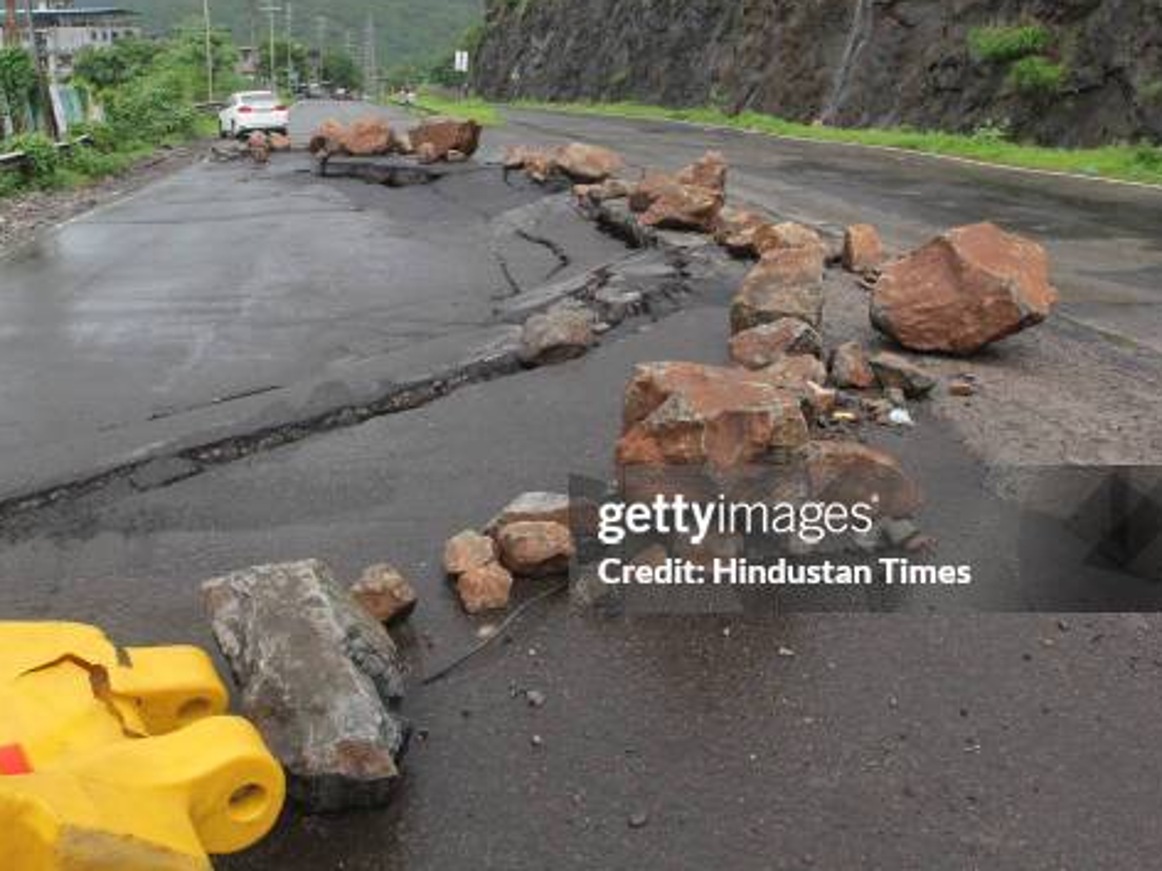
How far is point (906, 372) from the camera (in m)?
6.340
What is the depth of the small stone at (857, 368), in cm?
642.2
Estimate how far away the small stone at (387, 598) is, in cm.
419.1
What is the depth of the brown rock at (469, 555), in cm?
456.6
